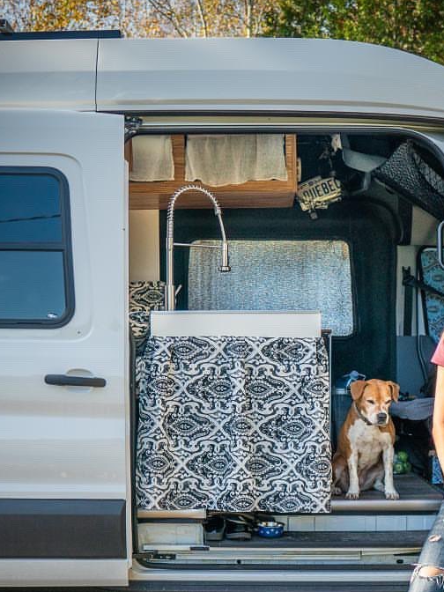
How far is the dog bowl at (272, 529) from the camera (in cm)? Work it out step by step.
Opposite edges: (255, 530), (284, 529)
Physical size ≈ 14.2 cm
Size in pixels = √((284 − 255)² + (530 − 529)²) = 29 px
Focal length ≈ 850 px
Distance = focal length × physical size ÷ size in pixels = 850 × 14.2 ÷ 29 = 416.2 cm
